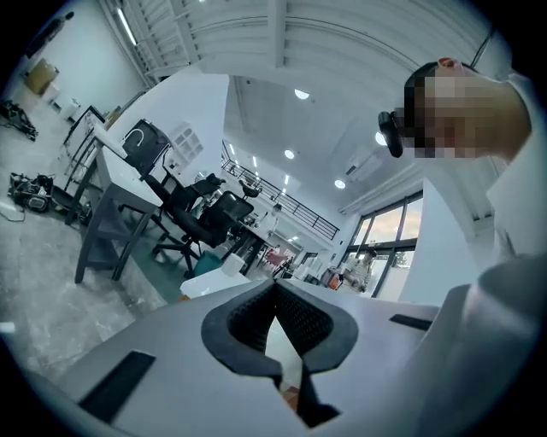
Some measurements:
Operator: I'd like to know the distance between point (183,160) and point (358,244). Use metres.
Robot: My estimate is 7.322 metres.
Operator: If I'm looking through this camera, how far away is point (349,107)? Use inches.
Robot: The depth is 121.3 inches.
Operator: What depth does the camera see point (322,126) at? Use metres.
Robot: Around 4.354 metres.
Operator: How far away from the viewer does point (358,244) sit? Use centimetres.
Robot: 496.6 centimetres from the camera.
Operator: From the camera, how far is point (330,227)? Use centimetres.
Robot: It's 680.1 centimetres away.
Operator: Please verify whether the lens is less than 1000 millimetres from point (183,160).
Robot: no
